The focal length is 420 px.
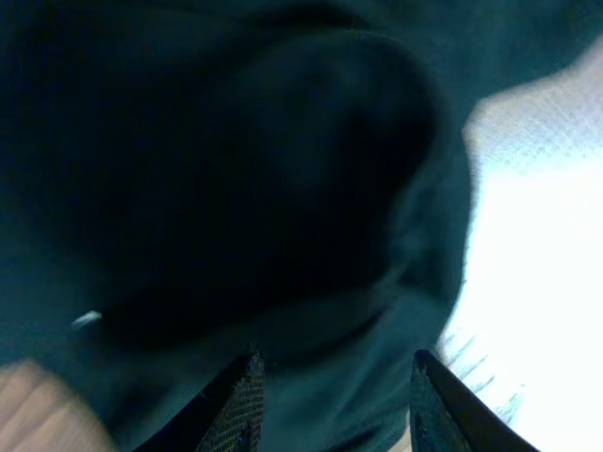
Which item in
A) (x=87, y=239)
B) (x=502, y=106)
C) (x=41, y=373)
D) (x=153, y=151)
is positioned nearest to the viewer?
(x=502, y=106)

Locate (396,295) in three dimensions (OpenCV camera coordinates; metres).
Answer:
(0.043, 0.031, 0.185)

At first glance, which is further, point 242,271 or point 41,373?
point 41,373

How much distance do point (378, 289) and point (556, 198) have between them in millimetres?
86

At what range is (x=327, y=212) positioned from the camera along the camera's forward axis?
190 mm

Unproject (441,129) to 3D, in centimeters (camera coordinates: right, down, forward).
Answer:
(5.9, -4.0, 17.0)

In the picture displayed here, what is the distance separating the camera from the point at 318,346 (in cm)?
18.8

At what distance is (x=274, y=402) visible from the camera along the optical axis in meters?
0.190

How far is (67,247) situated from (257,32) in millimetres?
148

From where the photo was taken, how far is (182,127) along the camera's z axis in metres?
0.195

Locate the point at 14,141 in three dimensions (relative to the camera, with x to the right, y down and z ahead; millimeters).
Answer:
(-144, -43, 217)

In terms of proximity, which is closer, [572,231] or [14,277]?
[572,231]

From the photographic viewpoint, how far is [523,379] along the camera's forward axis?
19.5 cm

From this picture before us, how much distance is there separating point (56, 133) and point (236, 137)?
9.3cm

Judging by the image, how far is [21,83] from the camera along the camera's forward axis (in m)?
0.207

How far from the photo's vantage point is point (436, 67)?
0.165 meters

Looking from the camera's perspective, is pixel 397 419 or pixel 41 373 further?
pixel 41 373

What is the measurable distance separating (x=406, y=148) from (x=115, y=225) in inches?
5.86

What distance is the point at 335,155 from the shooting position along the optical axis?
0.600 feet

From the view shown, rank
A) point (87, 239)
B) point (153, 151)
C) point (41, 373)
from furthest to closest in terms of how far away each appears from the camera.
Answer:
point (41, 373) → point (87, 239) → point (153, 151)

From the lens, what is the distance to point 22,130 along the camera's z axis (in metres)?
0.214

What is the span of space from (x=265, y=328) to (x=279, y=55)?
125 mm

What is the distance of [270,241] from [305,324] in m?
0.043
